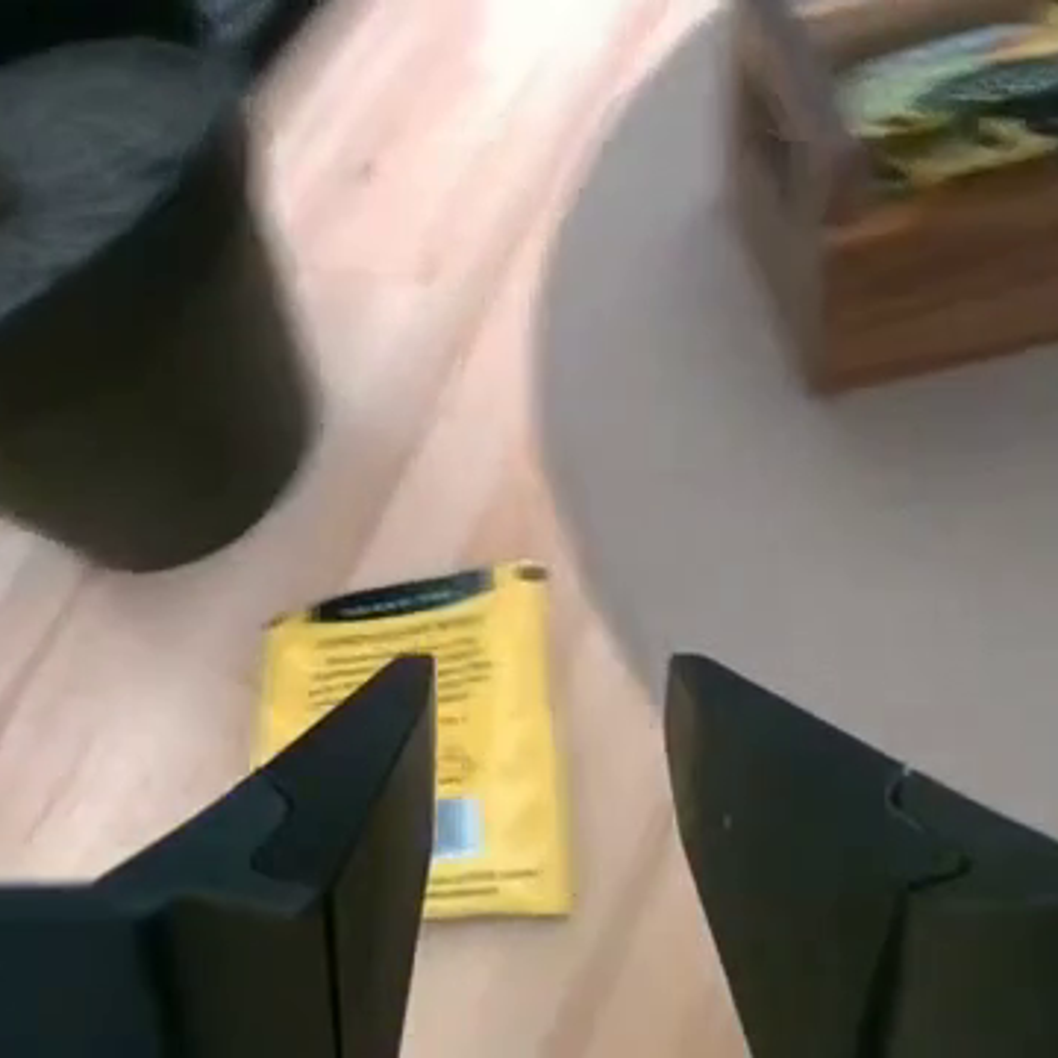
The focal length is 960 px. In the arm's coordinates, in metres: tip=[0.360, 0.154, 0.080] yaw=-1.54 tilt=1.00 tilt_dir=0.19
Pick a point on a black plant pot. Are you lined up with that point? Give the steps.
Black plant pot: pixel (104, 415)
Where the gripper would land if lowered straight down: (636, 906)
Gap right in the picture ≈ -0.084 m
Gap up in the picture ≈ 0.076 m
Picture right, in the arm's axes = (cos(yaw), sin(yaw)) = (cos(-1.54), sin(-1.54)) = (0.031, -1.000)
Picture up, in the arm's axes = (-sin(yaw), cos(yaw)) = (1.000, 0.031)
Move = gap right × picture right + gap up × picture up = -0.084 × (0.031, -1.000) + 0.076 × (1.000, 0.031) = (0.073, 0.086) m
New position = tip + move = (0.360, 0.154) + (0.073, 0.086) = (0.433, 0.240) m
Length of the move = √(0.073² + 0.086²) = 0.113 m
Lined up (within 0.02 m)? 0.113 ≥ 0.02, so no
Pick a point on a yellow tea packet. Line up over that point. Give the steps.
Yellow tea packet: pixel (465, 618)
Where the gripper would land if lowered straight down: (636, 906)
Gap right in the picture ≈ -0.030 m
Gap up in the picture ≈ 0.061 m
Picture right, in the arm's axes = (cos(yaw), sin(yaw)) = (cos(-1.54), sin(-1.54)) = (0.031, -1.000)
Picture up, in the arm's axes = (-sin(yaw), cos(yaw)) = (1.000, 0.031)
Move = gap right × picture right + gap up × picture up = -0.030 × (0.031, -1.000) + 0.061 × (1.000, 0.031) = (0.060, 0.032) m
New position = tip + move = (0.360, 0.154) + (0.060, 0.032) = (0.420, 0.186) m
Length of the move = √(0.060² + 0.032²) = 0.068 m
Lined up before the move (within 0.02 m)? 0.068 ≥ 0.02, so no
